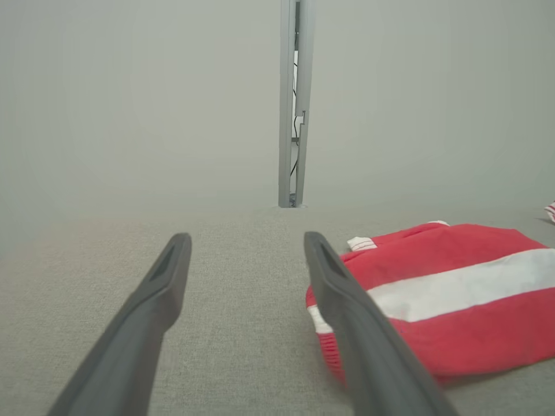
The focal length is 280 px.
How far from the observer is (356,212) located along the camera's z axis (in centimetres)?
48.1

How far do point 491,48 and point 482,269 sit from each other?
0.694 metres

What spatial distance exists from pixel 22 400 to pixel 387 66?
0.840 meters

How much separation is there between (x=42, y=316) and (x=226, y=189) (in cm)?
57.5

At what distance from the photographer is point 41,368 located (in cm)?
19.7

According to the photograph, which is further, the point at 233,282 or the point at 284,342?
the point at 233,282

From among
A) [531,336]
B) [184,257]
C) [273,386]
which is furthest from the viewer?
[531,336]

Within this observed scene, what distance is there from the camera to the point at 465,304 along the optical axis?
0.227 metres

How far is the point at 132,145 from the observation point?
0.725m

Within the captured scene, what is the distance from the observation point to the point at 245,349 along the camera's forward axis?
0.727 feet

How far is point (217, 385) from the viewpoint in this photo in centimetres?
19.4

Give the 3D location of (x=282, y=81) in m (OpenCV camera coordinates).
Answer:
(0.010, -0.306, 0.697)

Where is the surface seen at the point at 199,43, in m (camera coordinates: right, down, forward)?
(-0.181, -0.379, 0.649)

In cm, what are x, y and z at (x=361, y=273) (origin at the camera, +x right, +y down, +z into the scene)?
(6.3, 5.0, 22.0)

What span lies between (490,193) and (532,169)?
12.0 centimetres

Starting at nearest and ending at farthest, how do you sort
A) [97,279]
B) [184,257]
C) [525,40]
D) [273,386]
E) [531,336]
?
[184,257] < [273,386] < [531,336] < [97,279] < [525,40]

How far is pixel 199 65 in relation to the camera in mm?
667

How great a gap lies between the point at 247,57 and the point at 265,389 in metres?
0.680

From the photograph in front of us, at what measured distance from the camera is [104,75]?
654mm

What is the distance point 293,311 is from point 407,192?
0.693m

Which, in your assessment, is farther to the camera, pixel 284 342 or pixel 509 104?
pixel 509 104

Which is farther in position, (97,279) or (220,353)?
(97,279)

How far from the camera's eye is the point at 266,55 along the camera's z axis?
0.672 metres
